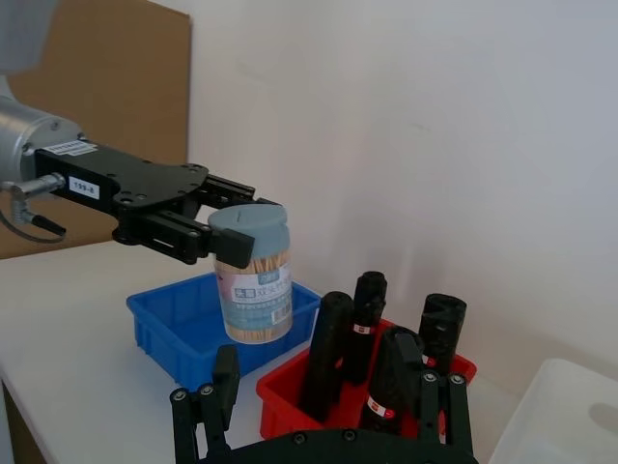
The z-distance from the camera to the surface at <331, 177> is 69 centimeters.
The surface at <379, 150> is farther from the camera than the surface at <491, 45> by 13 centimeters.
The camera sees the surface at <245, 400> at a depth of 47 centimeters.
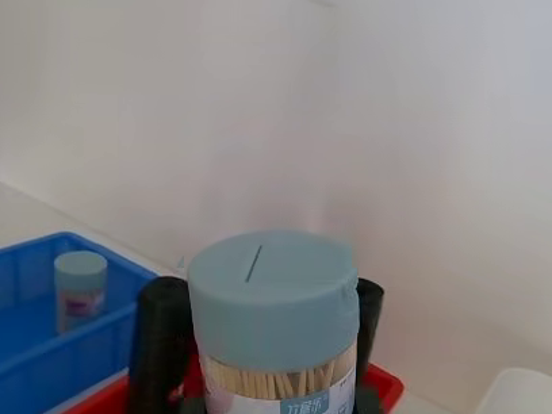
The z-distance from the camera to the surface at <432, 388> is 53 centimeters.
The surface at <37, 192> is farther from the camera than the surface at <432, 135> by 35 centimeters.
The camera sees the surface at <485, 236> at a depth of 47 centimeters.
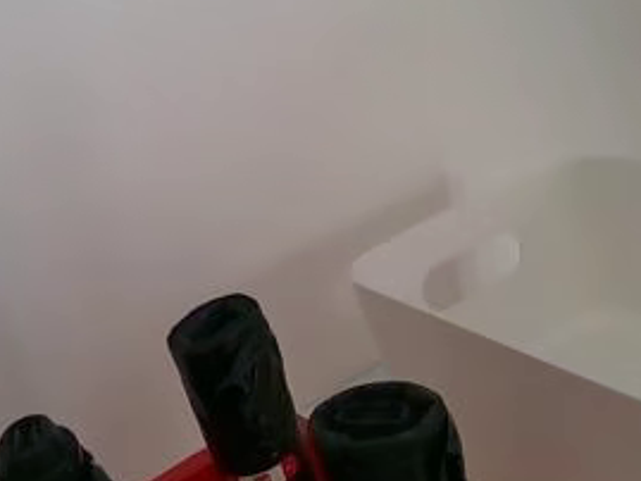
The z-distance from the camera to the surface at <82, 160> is 51 centimeters.
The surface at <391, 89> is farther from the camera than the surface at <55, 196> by 12 centimeters.
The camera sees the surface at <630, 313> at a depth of 62 centimeters.
